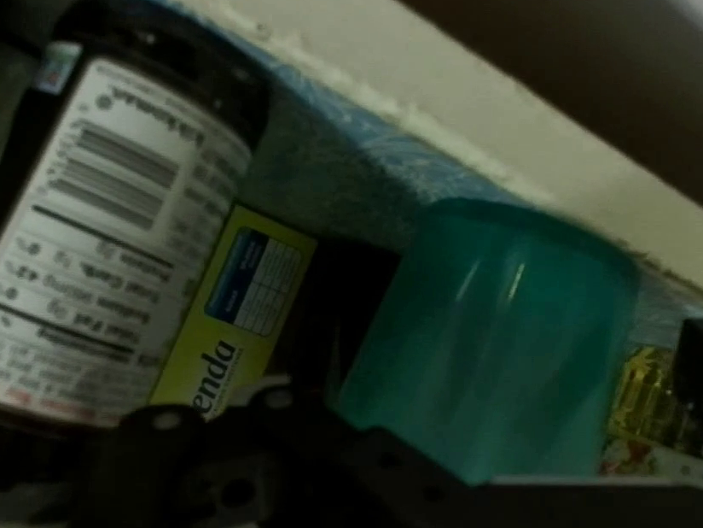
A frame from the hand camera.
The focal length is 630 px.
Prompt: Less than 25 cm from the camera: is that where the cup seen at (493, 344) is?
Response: yes

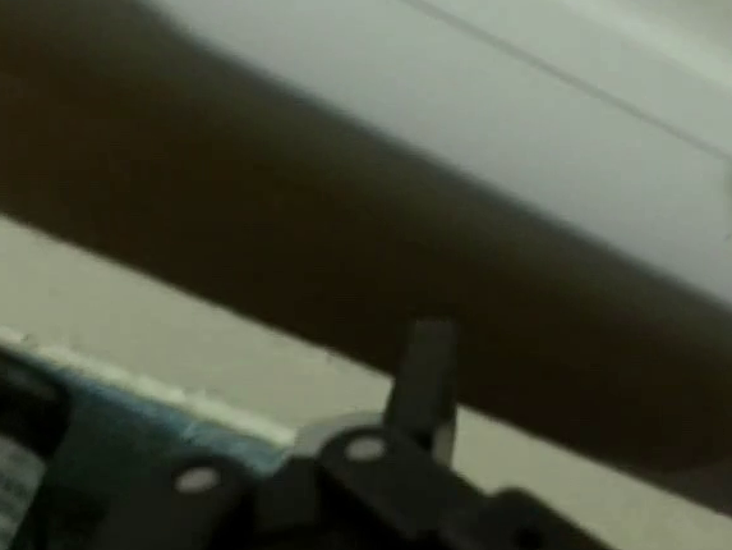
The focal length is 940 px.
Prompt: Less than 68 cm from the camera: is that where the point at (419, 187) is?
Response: yes

